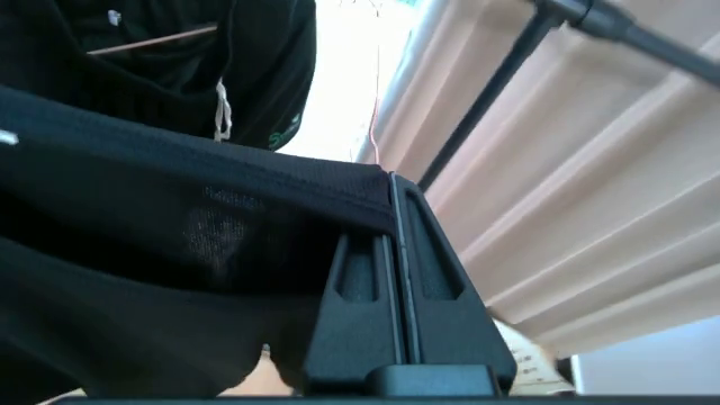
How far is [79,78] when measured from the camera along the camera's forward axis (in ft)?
1.305

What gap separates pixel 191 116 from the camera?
516 mm

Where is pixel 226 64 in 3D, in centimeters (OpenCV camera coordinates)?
(-19.2, -20.0, 51.2)

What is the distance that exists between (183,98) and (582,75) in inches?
25.48

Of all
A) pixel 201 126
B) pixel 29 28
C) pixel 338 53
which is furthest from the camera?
pixel 338 53

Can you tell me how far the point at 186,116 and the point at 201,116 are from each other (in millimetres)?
24

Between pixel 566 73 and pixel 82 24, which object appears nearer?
pixel 82 24

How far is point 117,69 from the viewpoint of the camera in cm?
40.7

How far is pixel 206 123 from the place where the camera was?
0.547 m

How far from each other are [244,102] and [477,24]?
1.348ft

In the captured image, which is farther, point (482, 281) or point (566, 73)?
point (482, 281)

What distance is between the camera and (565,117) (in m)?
0.686

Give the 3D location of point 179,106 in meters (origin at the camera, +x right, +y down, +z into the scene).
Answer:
(-0.248, -0.134, 0.488)

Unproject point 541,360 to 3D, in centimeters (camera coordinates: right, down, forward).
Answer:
(56.6, 49.0, 114.4)

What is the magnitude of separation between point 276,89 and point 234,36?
5.66 inches

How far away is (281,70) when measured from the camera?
0.619 meters

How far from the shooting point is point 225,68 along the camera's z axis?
0.515m

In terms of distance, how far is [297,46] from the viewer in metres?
0.617

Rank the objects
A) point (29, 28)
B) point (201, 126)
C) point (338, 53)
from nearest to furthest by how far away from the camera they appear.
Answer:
point (29, 28) < point (201, 126) < point (338, 53)

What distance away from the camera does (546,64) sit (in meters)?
0.644

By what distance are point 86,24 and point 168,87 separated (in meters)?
0.105

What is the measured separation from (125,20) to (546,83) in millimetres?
668

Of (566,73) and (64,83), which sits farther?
(566,73)
